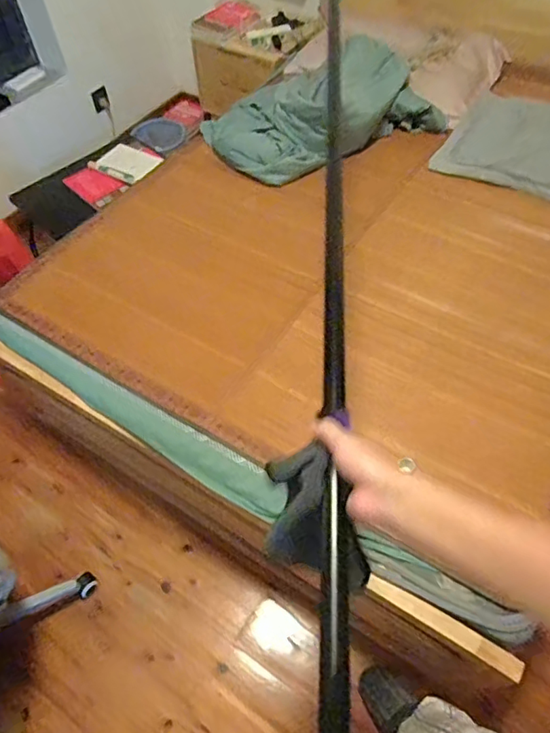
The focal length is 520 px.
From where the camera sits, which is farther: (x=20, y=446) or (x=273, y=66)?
(x=273, y=66)

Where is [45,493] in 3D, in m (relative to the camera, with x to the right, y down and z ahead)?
(-0.678, 0.375, 1.549)

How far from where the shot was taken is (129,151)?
6.584ft

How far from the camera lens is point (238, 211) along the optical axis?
5.235 ft

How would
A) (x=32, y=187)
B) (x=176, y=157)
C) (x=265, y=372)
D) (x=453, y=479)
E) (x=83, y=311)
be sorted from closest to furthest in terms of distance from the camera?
1. (x=453, y=479)
2. (x=265, y=372)
3. (x=83, y=311)
4. (x=176, y=157)
5. (x=32, y=187)

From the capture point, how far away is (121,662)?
132.9 cm

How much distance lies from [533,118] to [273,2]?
1290 mm

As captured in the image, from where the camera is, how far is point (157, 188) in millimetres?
1739

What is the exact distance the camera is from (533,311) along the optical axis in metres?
1.381

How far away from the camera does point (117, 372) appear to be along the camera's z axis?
126.6 cm

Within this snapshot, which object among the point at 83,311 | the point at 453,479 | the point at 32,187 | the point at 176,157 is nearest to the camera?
the point at 453,479

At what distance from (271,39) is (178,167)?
0.748 metres

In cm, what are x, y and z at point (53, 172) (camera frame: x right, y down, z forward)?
(-95.1, -83.4, 224.6)

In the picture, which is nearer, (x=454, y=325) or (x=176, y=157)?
(x=454, y=325)

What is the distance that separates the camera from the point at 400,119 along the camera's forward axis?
183.7cm

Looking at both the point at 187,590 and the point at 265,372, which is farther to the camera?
the point at 187,590

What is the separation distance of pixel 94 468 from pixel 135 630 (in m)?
0.470

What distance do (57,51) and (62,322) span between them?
1381 mm

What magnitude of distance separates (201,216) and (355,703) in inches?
54.33

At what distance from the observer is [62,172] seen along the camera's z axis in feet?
7.444

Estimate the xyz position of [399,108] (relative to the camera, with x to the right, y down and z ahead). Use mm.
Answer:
(435, -900, 1829)

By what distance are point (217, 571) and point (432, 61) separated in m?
1.920

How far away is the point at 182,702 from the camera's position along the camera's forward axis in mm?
1267
